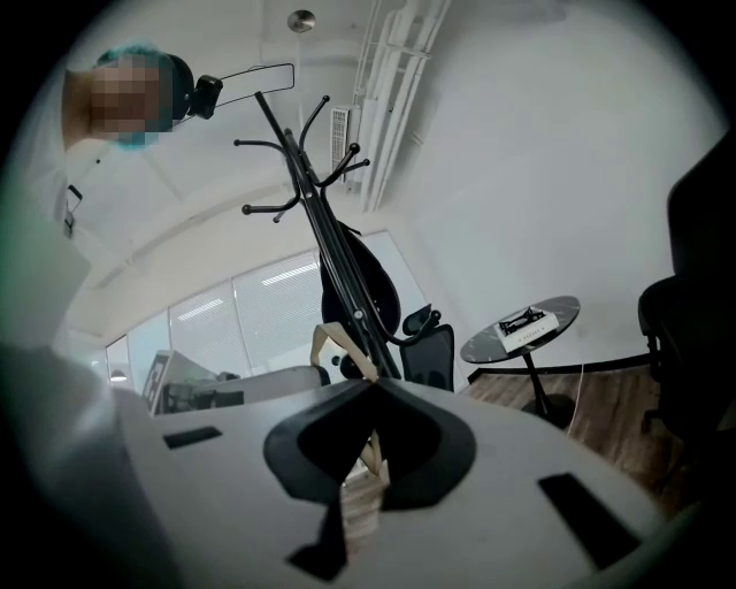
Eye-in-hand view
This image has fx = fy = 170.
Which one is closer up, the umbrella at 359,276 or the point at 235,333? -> the umbrella at 359,276
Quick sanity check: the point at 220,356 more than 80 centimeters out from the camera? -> yes
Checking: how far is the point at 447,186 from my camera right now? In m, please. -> ~1.544 meters
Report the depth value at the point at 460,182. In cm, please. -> ~138.7 centimeters
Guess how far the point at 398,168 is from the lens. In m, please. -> ~2.100 meters
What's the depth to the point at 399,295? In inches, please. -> ~83.1 inches
